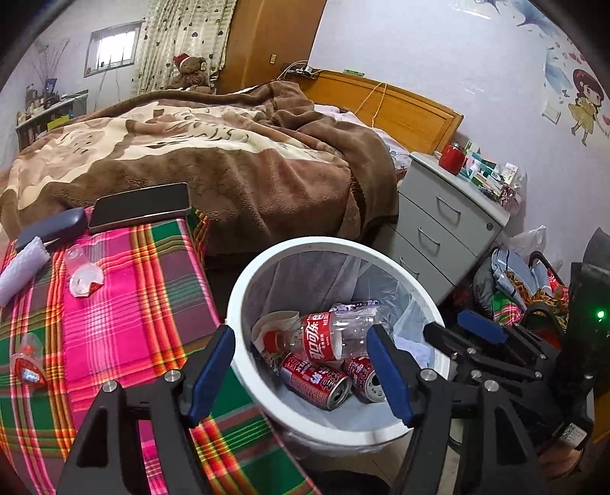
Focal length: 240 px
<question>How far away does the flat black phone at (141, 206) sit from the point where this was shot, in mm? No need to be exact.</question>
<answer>257 millimetres</answer>
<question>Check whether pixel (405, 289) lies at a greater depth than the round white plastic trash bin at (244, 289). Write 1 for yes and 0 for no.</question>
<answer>1</answer>
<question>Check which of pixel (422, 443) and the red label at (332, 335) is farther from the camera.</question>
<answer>the red label at (332, 335)</answer>
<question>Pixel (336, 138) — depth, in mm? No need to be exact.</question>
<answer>697 millimetres</answer>
